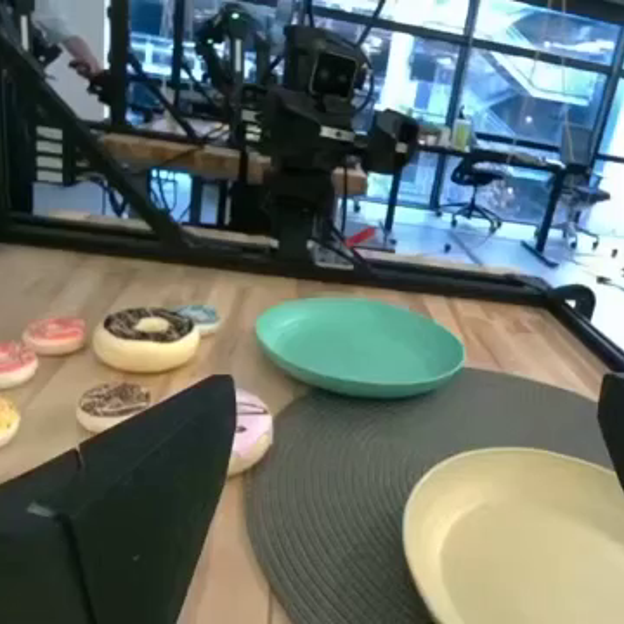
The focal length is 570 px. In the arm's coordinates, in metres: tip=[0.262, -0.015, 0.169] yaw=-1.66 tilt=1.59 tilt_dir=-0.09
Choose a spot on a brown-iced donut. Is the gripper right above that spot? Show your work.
Brown-iced donut: at (143, 338)
Going straight down, the gripper lands: below the image
Gap right in the image ≈ -0.182 m
Gap up in the image ≈ 0.326 m
Image right, in the arm's axes = (cos(yaw), sin(yaw)) = (cos(-1.66), sin(-1.66)) = (-0.089, -0.996)
Image up, in the arm's axes = (-sin(yaw), cos(yaw)) = (0.996, -0.089)
Move = gap right × image right + gap up × image up = -0.182 × (-0.089, -0.996) + 0.326 × (0.996, -0.089) = (0.341, 0.152) m
New position = tip + move = (0.262, -0.015) + (0.341, 0.152) = (0.603, 0.137) m
Length of the move = √(0.341² + 0.152²) = 0.373 m
Lined up (within 0.02 m)? 0.373 ≥ 0.02, so no
